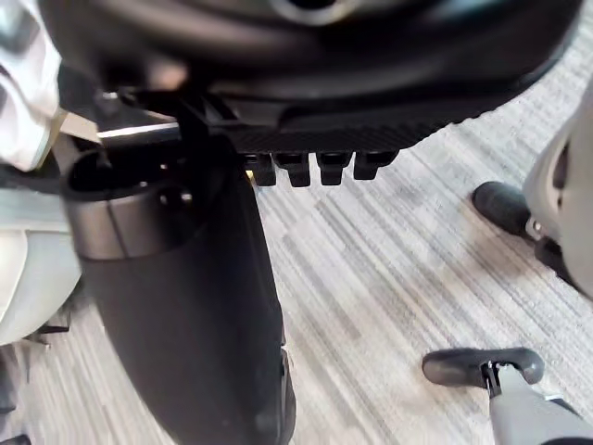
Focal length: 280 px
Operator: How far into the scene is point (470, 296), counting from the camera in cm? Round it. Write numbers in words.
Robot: fifty-three centimetres
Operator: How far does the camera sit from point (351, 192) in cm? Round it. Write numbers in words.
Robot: sixty-five centimetres
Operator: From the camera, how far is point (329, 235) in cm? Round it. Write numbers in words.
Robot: sixty-six centimetres
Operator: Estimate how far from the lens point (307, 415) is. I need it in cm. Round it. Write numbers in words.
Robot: sixty-five centimetres
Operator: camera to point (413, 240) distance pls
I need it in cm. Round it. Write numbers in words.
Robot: fifty-eight centimetres
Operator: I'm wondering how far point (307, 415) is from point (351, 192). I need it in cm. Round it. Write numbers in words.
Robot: fifty-four centimetres
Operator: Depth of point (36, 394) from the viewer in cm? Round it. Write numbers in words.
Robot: one hundred twenty-eight centimetres
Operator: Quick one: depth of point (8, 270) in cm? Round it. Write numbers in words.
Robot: sixty-three centimetres
